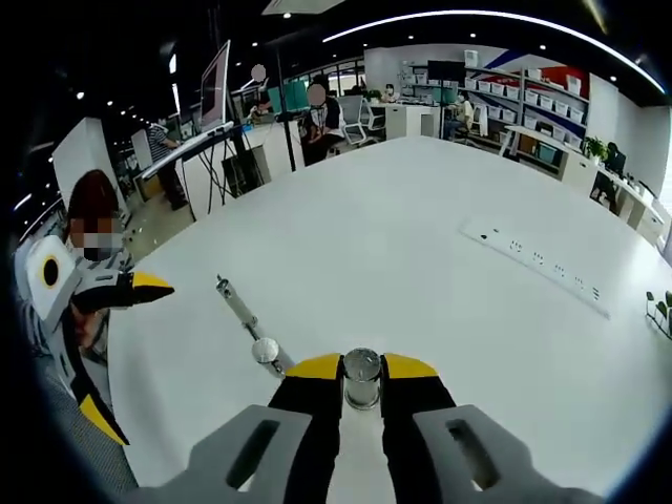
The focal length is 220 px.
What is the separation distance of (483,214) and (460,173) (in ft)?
0.676

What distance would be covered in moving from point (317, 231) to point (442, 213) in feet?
0.690

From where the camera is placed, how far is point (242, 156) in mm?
644

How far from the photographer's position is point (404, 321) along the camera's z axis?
0.209 meters

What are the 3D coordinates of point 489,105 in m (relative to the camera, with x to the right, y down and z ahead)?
(2.970, -3.211, 3.181)

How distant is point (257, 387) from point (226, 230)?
0.304 metres

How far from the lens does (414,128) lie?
2.842m

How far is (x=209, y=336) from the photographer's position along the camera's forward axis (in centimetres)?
20.5

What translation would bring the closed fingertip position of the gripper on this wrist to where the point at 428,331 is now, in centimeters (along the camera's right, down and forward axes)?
(7.3, 1.0, 7.2)

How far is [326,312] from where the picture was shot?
22.6cm

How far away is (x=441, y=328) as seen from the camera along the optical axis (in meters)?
0.198

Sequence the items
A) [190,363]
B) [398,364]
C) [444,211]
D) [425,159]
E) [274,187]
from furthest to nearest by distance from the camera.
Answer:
[425,159] > [274,187] > [444,211] > [190,363] > [398,364]

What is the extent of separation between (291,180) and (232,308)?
1.332 ft

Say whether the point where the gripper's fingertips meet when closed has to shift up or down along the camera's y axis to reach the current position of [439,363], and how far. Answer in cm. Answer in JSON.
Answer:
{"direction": "down", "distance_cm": 3.4}

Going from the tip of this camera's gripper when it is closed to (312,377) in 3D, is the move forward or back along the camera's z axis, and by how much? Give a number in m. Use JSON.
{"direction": "back", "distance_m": 0.040}

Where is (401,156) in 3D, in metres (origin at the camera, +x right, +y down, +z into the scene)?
(0.153, -0.294, 0.596)

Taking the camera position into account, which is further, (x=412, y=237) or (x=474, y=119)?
(x=474, y=119)

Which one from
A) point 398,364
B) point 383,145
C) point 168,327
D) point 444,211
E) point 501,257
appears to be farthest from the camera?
point 383,145

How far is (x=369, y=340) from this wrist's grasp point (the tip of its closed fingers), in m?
0.075

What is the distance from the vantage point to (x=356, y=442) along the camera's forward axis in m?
0.127

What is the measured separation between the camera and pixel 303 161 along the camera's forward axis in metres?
2.037

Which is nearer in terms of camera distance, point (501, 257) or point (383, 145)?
point (501, 257)

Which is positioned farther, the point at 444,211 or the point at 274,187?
the point at 274,187

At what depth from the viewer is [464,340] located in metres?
0.184

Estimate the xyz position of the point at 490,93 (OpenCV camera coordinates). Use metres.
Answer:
(2.951, -3.408, 2.978)

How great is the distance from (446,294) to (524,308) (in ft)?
0.339

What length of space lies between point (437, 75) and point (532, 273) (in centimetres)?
385.3
